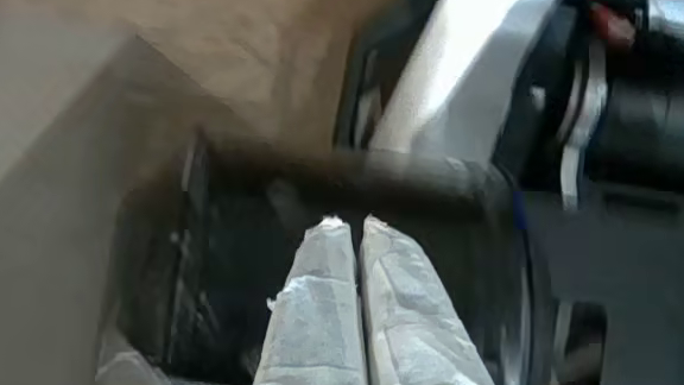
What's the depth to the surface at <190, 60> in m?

It's about 0.881 m away.

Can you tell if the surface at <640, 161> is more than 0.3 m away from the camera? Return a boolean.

True

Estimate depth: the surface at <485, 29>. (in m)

I'd say 0.660 m.

